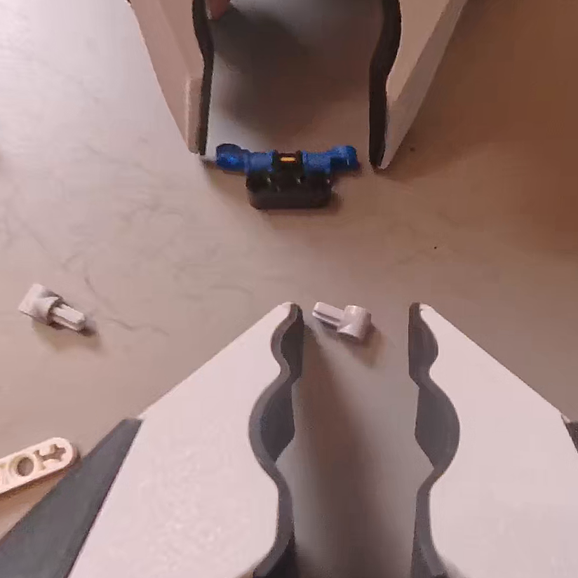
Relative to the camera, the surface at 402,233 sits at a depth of 16.5 cm.
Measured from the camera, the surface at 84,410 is 14.9 cm away.
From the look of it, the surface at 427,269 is 16.2 cm from the camera.
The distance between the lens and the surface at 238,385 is 10.3 cm.
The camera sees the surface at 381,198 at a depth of 16.9 cm.
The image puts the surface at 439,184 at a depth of 17.0 cm.
